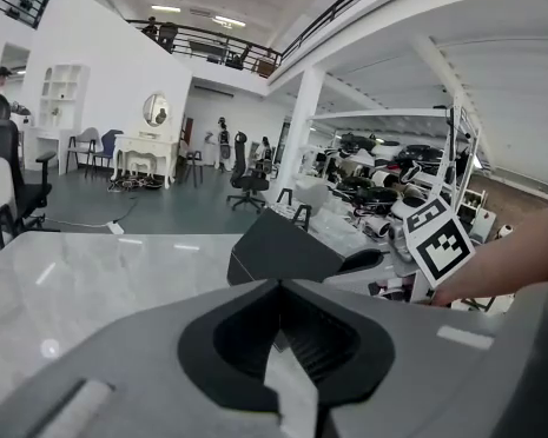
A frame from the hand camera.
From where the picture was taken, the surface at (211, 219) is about 233 centimeters away.
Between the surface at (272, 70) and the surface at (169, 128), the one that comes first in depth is the surface at (169, 128).
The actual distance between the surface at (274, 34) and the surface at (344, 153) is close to 697 centimeters.
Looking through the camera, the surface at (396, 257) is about 21 centimeters away.
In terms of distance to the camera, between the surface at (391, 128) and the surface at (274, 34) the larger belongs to the surface at (274, 34).
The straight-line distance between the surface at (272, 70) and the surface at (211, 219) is 457 centimeters.
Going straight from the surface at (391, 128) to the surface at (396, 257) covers 197 centimeters.
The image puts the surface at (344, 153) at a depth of 153 centimeters.
